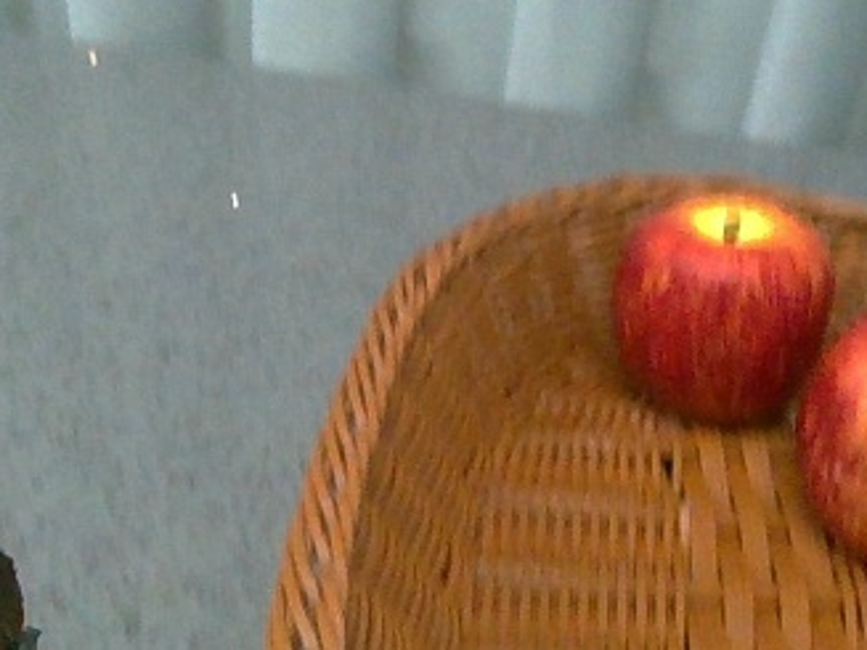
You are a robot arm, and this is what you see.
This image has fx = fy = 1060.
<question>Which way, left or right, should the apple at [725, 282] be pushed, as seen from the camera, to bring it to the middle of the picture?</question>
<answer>left</answer>
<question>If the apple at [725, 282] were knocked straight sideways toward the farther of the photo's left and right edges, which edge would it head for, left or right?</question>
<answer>left</answer>
